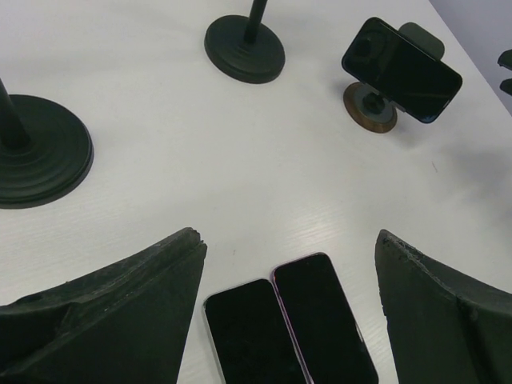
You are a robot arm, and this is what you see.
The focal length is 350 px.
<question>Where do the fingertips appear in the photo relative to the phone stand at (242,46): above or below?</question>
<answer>Below.</answer>
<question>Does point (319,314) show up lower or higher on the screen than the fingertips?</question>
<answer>Lower.</answer>
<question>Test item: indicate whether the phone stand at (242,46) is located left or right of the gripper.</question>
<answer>Left.</answer>
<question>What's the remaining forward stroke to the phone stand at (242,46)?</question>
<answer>About 36.1 centimetres.</answer>
